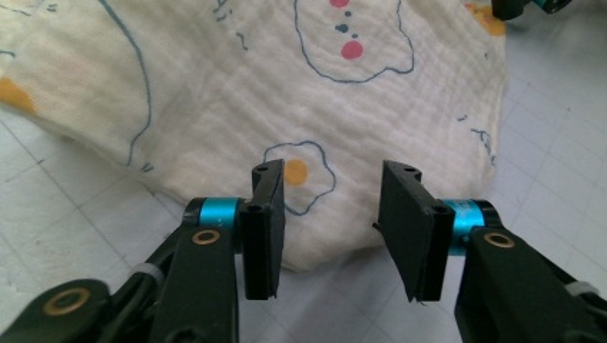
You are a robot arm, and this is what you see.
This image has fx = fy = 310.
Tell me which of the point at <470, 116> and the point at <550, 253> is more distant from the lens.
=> point at <470, 116>
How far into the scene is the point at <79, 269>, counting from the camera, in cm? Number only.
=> 9.4
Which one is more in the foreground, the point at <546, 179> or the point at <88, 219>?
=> point at <88, 219>
